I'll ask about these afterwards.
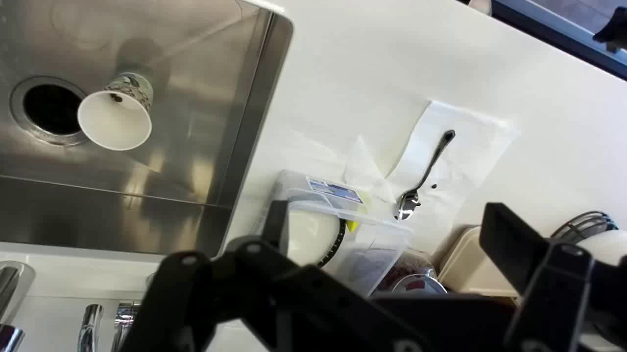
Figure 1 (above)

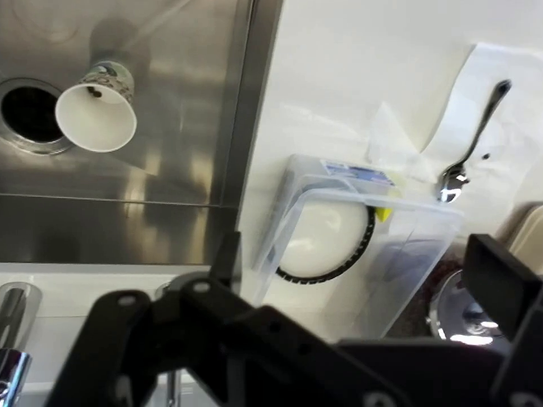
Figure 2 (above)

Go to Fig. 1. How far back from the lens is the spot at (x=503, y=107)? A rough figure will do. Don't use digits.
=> Fifty-four centimetres.
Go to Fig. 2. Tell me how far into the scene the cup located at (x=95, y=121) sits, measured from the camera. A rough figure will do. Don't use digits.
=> Fifty-five centimetres.
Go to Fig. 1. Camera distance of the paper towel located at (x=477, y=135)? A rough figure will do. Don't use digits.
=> Fifty-six centimetres.
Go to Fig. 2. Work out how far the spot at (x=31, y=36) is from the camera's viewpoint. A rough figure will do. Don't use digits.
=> Fifty-three centimetres.
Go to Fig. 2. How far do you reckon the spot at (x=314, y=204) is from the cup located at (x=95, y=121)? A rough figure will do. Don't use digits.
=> Thirty-one centimetres.
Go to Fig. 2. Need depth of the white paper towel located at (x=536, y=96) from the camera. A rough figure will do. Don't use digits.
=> Fifty centimetres.
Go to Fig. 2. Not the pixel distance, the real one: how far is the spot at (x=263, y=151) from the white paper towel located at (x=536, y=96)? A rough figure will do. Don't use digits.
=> Thirty-four centimetres.
